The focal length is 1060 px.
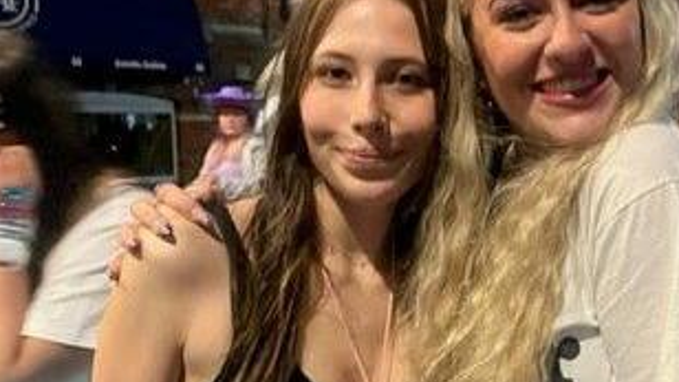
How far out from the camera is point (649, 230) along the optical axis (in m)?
1.12

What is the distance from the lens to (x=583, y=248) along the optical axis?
1.22 meters

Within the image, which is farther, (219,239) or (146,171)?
(146,171)

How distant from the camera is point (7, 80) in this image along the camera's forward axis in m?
2.48

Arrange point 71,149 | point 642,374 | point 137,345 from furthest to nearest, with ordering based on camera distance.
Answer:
point 71,149, point 137,345, point 642,374

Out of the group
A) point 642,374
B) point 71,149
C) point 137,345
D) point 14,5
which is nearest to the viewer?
point 642,374

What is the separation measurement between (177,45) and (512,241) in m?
12.7

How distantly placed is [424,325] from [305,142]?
32cm

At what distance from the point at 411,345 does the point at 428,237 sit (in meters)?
0.16

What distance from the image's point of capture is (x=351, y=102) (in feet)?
4.71

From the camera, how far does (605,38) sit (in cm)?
135

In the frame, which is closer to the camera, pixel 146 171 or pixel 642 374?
pixel 642 374

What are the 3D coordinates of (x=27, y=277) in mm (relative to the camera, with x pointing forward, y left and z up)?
(2162, 607, -172)

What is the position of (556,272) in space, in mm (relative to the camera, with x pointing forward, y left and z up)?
(1258, -262, -98)

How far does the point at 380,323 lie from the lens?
150cm

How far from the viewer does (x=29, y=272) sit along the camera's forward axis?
2.17 m

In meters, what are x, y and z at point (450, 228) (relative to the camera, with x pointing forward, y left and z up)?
(1.45, -0.15, -0.05)

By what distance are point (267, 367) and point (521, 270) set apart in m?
0.35

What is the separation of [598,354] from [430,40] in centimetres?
51

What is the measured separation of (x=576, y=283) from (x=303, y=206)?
457 mm

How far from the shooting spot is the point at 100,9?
13120 millimetres

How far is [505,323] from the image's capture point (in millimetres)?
1273

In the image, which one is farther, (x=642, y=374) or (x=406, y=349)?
(x=406, y=349)
